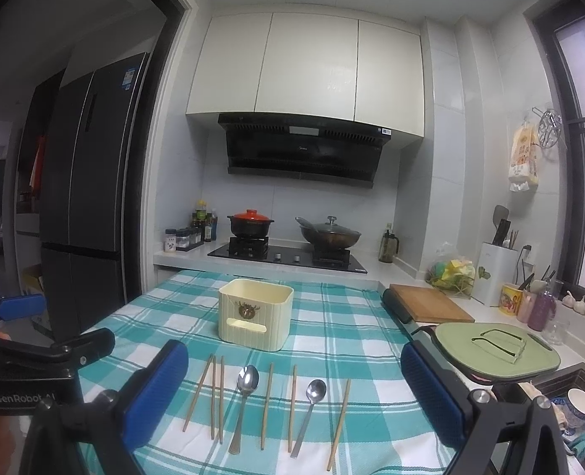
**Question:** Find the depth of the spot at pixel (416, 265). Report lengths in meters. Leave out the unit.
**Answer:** 1.135

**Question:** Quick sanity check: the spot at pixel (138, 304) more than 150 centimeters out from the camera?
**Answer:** No

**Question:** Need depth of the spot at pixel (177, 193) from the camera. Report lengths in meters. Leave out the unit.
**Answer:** 1.258

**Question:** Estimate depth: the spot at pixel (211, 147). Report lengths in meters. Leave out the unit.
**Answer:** 1.567

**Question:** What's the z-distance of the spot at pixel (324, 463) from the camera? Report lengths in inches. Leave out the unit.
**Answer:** 9.7

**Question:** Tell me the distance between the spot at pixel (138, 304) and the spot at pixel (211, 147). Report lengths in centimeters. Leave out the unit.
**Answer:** 120.3

